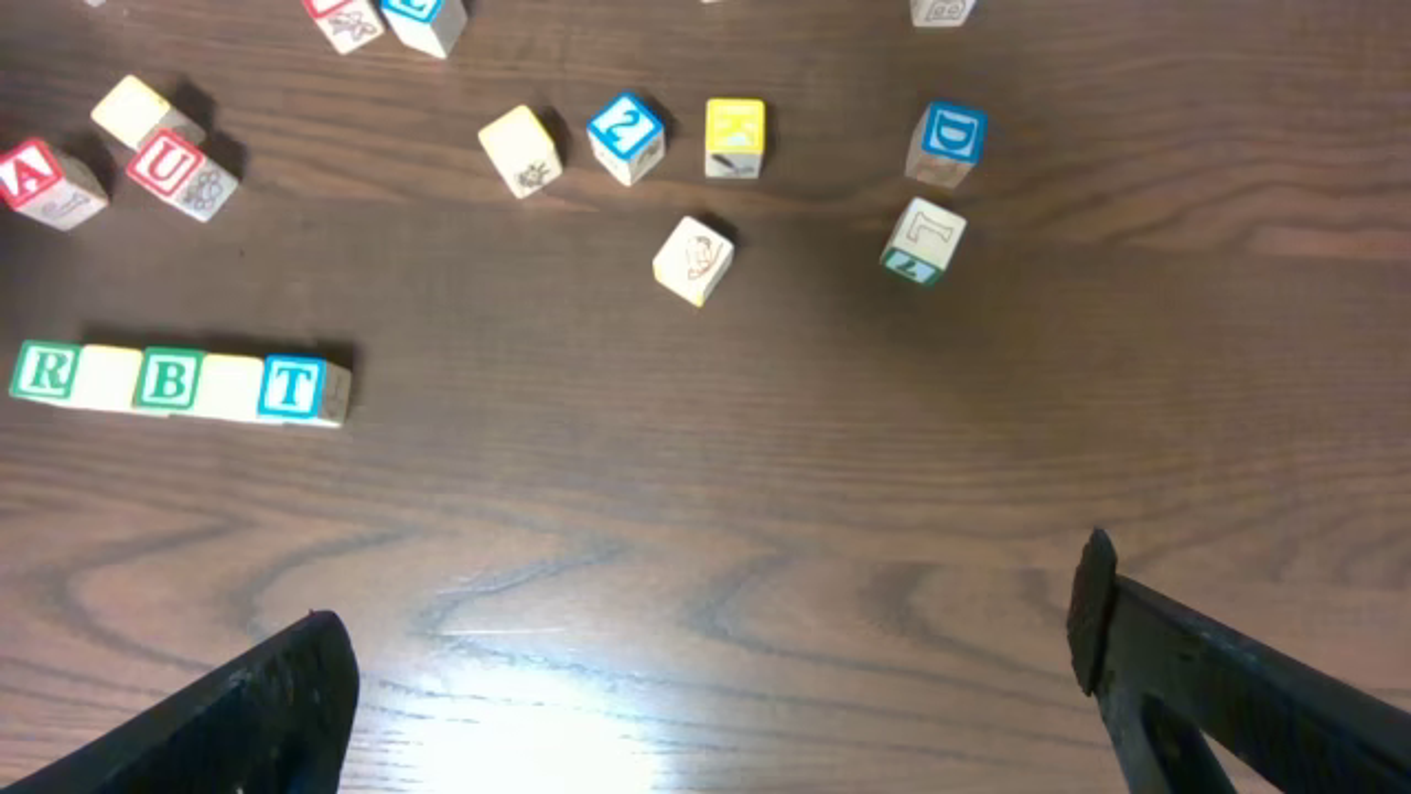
Q1. Which side of the pale block located at (693, 261), left or right in the camera view, faces away from the green block located at (47, 367)?
A1. right

Q2. Of right or left, which half of the picture lacks the green block located at (47, 367)?
A2. right

